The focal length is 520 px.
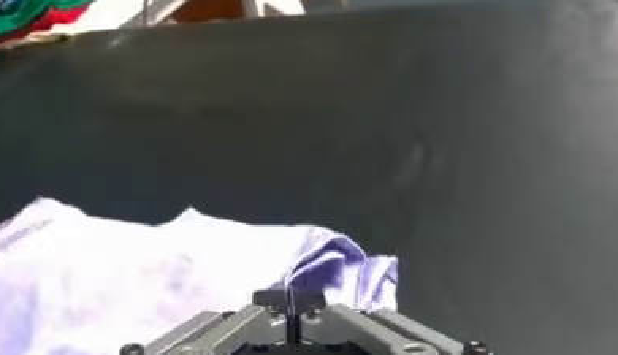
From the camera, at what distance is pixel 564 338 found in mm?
236

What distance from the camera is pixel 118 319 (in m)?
0.25

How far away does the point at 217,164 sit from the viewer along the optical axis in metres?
0.40

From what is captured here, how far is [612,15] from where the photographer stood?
43.8cm

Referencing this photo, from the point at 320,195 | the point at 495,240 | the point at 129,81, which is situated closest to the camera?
the point at 495,240

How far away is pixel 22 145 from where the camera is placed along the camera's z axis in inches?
20.09

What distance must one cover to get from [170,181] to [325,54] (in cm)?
20.5

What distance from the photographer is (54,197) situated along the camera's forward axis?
418mm

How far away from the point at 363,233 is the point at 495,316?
3.41 inches

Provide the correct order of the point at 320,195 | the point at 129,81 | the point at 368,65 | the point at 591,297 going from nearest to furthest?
the point at 591,297 < the point at 320,195 < the point at 368,65 < the point at 129,81

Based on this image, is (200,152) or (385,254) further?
(200,152)

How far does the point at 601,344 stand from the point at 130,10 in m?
0.82

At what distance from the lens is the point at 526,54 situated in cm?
42.3

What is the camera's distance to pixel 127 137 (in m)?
0.47

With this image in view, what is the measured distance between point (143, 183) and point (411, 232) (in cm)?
21.6

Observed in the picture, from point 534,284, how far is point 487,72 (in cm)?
20.7

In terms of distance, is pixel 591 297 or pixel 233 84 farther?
pixel 233 84

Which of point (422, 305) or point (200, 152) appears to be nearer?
point (422, 305)

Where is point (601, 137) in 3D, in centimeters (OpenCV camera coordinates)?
(17.6, -2.5, 33.1)

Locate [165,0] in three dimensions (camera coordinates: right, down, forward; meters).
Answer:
(-0.260, -0.319, 0.918)

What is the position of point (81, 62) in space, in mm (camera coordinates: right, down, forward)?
(-298, -150, 655)

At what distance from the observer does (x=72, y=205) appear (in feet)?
1.32

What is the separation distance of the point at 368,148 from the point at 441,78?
0.10 metres
